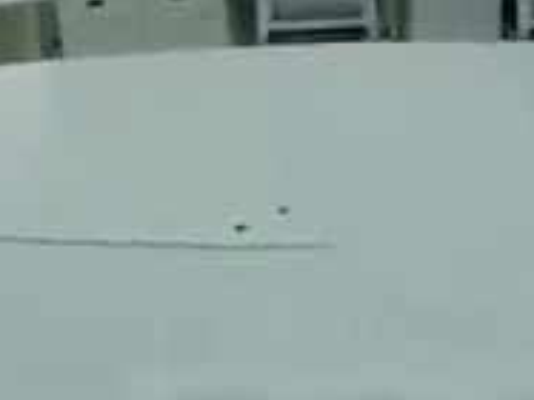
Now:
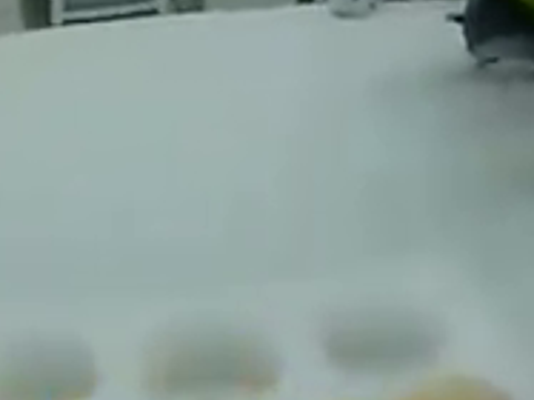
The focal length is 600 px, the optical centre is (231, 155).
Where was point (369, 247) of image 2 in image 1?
out of view
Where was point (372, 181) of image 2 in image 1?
out of view
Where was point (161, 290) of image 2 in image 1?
out of view
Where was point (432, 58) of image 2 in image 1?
out of view
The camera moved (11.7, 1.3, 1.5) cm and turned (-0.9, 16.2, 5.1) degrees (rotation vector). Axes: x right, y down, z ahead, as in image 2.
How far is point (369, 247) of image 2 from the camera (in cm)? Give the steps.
Same point in image 1: out of view, so can't triangulate
Depth ≈ 27.4 cm
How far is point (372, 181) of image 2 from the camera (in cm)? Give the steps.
Same point in image 1: out of view, so can't triangulate
Depth ≈ 33.7 cm
